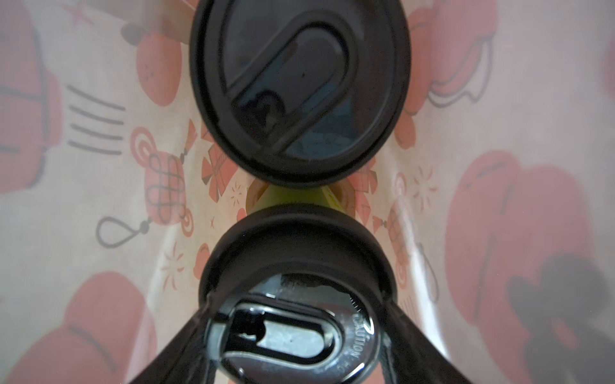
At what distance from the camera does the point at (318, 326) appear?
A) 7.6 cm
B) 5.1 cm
A
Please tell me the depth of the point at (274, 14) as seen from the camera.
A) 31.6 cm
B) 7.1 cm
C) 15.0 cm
B
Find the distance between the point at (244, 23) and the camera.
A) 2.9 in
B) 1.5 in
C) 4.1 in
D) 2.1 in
A
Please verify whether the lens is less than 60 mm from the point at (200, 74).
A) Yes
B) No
B
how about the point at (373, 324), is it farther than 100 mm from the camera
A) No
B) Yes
A
